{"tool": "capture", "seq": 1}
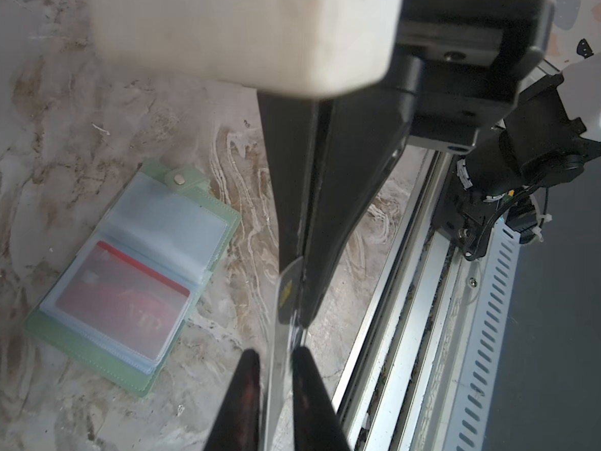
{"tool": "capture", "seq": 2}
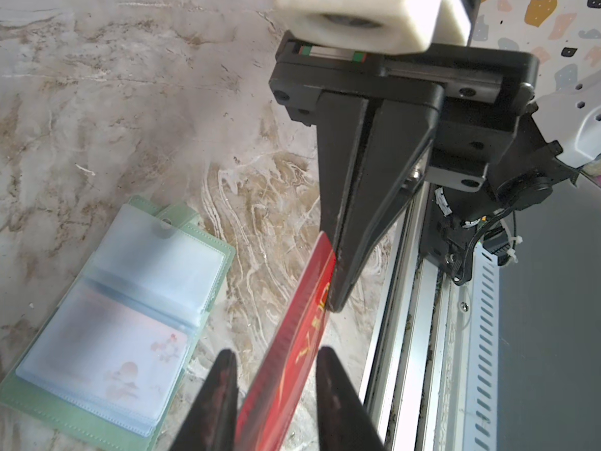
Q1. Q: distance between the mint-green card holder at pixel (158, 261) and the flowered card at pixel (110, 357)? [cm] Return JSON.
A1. {"value_cm": 6.9}

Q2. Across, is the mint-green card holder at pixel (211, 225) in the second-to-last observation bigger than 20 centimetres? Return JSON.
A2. {"value": false}

